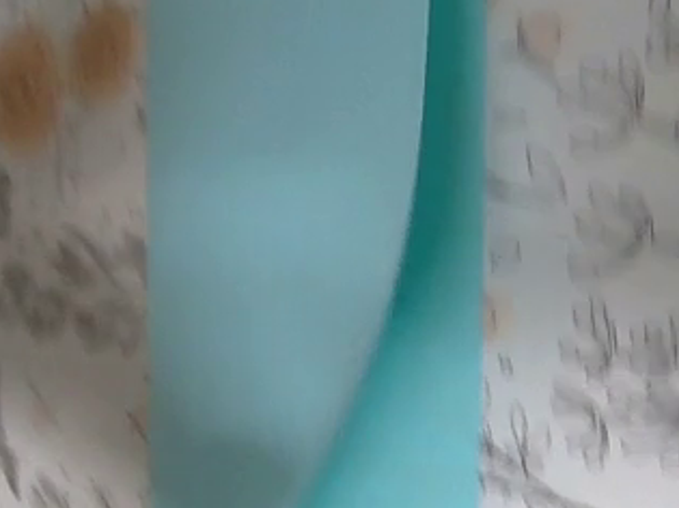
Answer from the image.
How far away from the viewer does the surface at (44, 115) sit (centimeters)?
26.1 cm
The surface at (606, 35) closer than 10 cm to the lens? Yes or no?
No
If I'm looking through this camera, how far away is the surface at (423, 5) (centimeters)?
18.0 cm
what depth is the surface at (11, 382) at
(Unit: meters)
0.273 m
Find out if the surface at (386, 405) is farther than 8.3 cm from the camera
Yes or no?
Yes
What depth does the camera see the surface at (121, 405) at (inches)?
9.4 in
